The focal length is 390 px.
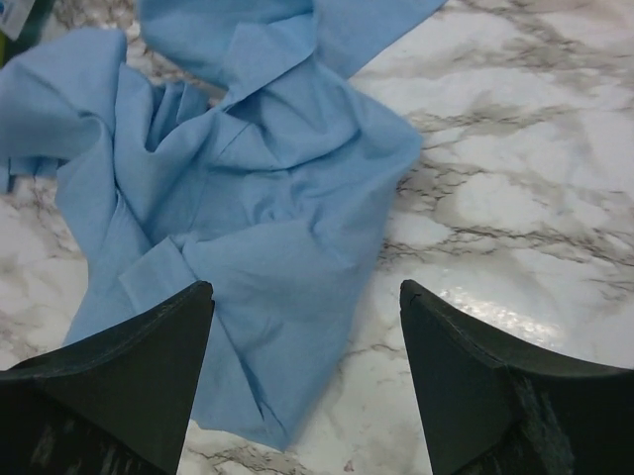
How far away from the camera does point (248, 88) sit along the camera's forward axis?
0.950 ft

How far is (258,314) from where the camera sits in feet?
0.866

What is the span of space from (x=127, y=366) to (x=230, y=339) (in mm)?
178

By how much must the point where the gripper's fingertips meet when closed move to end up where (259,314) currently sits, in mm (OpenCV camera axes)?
(-35, 31, 115)

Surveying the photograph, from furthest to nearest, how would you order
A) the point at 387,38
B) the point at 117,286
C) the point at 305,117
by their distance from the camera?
the point at 387,38 > the point at 305,117 > the point at 117,286

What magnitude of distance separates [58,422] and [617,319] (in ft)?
1.056

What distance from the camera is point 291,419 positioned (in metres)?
0.266

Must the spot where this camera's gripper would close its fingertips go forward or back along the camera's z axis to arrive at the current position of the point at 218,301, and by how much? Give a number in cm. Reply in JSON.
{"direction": "forward", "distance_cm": 11.1}

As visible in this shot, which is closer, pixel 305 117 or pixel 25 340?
pixel 305 117

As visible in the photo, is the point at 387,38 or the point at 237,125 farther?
the point at 387,38

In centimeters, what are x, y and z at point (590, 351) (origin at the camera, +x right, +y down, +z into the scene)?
(18.7, 7.7, 26.5)

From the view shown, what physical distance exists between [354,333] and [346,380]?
35 millimetres

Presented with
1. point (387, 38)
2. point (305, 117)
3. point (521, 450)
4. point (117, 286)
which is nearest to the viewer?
point (521, 450)

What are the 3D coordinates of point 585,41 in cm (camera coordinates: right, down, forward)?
(21.2, -15.9, 30.7)

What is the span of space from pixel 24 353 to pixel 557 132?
0.492 m

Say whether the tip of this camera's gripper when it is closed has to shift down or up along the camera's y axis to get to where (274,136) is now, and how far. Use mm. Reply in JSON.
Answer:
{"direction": "up", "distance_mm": 101}

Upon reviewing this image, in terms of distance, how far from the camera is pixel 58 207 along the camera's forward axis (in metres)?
0.275

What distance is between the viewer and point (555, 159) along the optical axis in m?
0.293

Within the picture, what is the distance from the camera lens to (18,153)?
332 millimetres

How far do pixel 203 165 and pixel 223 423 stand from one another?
192mm

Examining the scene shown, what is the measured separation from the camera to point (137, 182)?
0.273m

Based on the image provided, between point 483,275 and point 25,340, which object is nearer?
point 483,275

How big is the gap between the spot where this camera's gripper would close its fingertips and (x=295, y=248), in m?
0.106

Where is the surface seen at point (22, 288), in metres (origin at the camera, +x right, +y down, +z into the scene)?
(-0.280, 0.046, 0.362)

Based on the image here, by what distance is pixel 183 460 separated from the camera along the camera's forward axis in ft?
0.994

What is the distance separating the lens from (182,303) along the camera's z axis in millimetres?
120

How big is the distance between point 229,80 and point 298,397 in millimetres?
238
